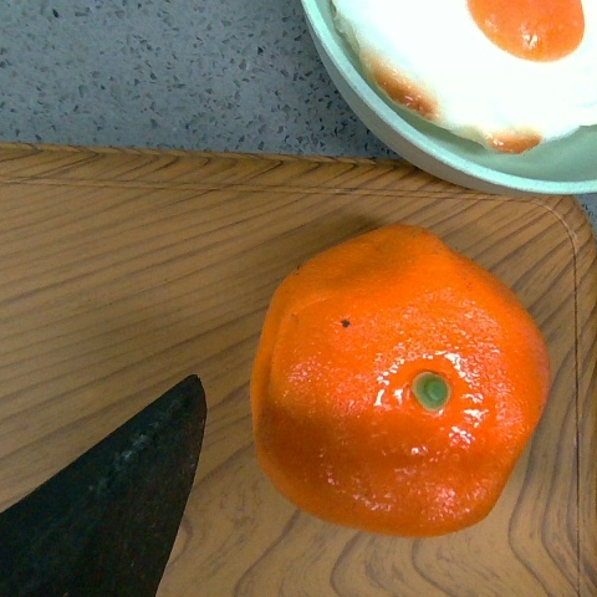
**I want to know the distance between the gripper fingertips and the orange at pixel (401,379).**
0.6 cm.

